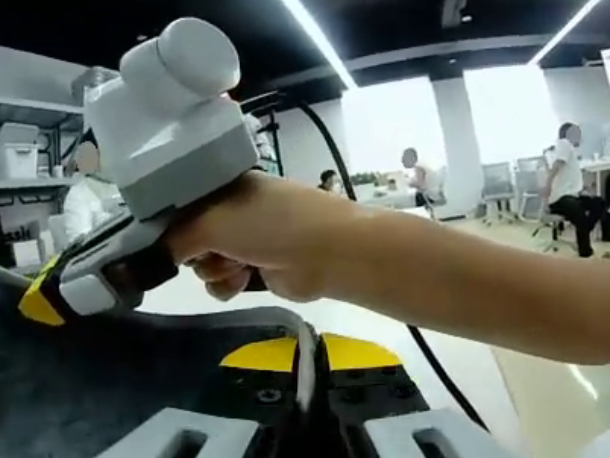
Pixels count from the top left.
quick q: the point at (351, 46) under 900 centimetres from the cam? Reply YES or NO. YES
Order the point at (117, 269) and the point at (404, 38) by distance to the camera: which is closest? the point at (117, 269)
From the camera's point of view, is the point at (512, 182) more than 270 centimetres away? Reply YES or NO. YES
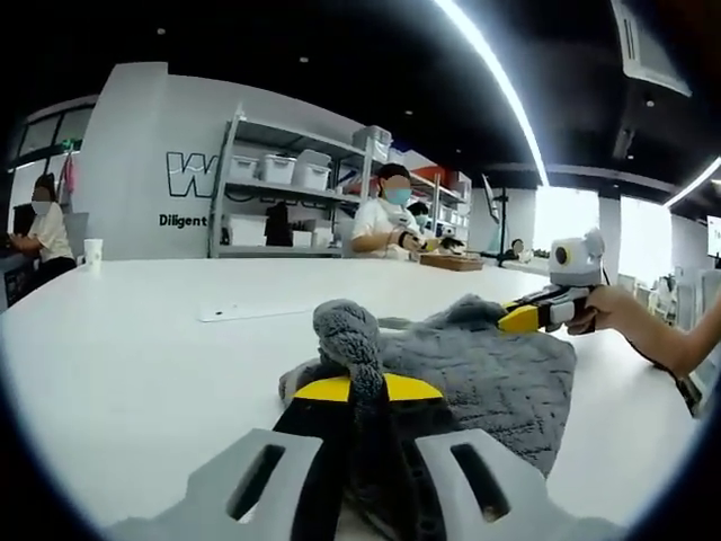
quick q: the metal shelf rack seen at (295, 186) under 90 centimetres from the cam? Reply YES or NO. NO
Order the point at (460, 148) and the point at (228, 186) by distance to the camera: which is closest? the point at (228, 186)
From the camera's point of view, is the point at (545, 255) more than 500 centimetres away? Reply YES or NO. NO
